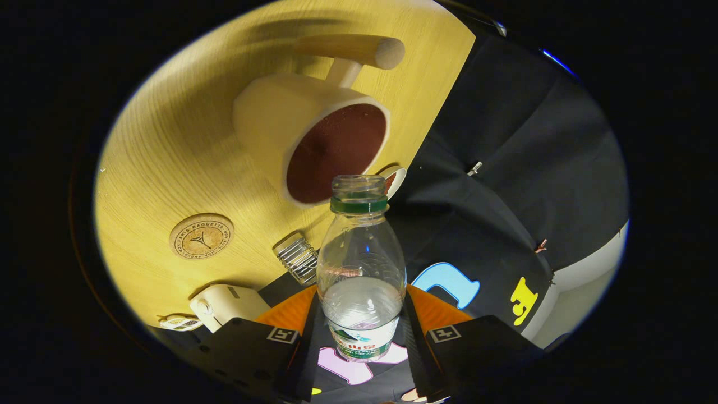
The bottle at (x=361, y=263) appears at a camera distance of 9.7 cm.
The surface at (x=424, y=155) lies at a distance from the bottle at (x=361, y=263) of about 95.6 cm.
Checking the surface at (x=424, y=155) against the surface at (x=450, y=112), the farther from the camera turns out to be the surface at (x=424, y=155).
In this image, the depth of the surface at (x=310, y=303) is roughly 10.5 cm.
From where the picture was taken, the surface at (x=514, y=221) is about 77.2 cm away.
